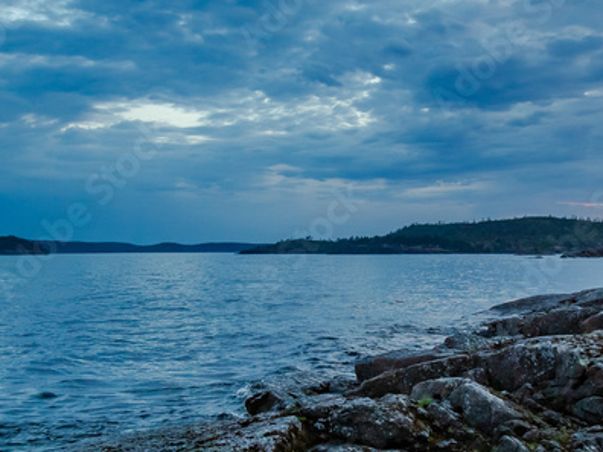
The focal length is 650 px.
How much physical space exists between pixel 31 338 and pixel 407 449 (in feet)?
129

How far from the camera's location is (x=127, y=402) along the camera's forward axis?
2611cm

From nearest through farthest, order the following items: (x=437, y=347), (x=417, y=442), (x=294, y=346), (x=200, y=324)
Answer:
(x=417, y=442)
(x=437, y=347)
(x=294, y=346)
(x=200, y=324)

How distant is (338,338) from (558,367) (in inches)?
1043

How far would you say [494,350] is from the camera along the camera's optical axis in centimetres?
1958

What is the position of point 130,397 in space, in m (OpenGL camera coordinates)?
(-6.48, -6.96, -26.94)

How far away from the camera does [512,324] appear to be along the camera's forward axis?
3077cm

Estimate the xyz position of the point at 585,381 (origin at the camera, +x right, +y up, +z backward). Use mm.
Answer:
(7530, -4143, -15884)

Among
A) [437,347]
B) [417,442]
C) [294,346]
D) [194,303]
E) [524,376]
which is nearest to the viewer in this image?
[417,442]

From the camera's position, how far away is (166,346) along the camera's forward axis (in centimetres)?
4115

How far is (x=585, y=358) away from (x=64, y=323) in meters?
48.0

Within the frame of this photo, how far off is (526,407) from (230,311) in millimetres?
49546

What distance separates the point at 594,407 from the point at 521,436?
9.29 feet

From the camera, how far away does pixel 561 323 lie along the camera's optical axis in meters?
26.2

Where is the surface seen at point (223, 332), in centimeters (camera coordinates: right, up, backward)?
(-509, -777, -4727)

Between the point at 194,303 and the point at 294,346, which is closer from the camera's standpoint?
the point at 294,346

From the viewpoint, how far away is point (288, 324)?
51.0 metres

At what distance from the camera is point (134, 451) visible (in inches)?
599

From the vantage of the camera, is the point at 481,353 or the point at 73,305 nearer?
the point at 481,353

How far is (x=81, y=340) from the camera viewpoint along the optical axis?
45.4 meters

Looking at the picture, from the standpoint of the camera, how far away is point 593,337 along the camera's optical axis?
17778 mm

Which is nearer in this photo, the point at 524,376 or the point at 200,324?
the point at 524,376

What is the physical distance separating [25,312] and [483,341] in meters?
52.4
